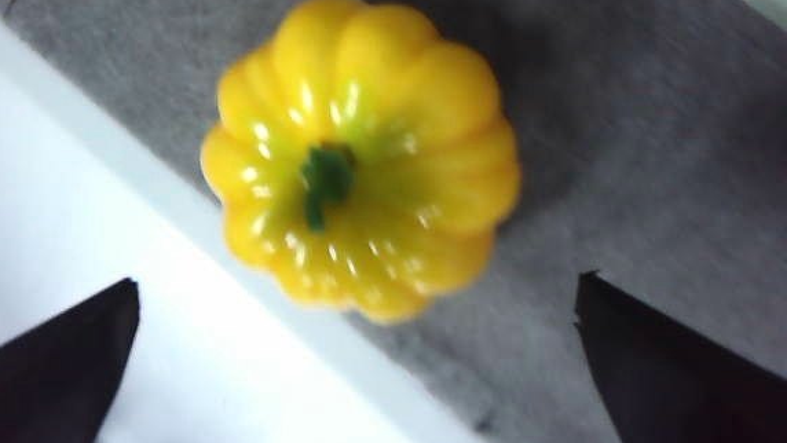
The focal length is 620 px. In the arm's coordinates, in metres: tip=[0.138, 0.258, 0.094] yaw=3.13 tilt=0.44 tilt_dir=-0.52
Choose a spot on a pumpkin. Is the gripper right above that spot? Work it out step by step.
Pumpkin: at (365, 160)
Going straight down, the gripper lands at: (390, 269)
Error right in the picture ≈ -0.006 m
Error up in the picture ≈ 0.024 m
Picture right, in the arm's axes = (cos(yaw), sin(yaw)) = (cos(3.13), sin(3.13)) = (-1.000, 0.012)
Picture up, in the arm's axes = (-sin(yaw), cos(yaw)) = (-0.012, -1.000)
Move = error right × picture right + error up × picture up = -0.006 × (-1.000, 0.012) + 0.024 × (-0.012, -1.000) = (0.006, -0.024) m
Goal = tip + move = (0.138, 0.258) + (0.006, -0.024) = (0.144, 0.234) m
Length of the move = √(0.006² + (-0.024)²) = 0.025 m
Lined up (within 0.02 m)? 0.025 ≥ 0.02, so no
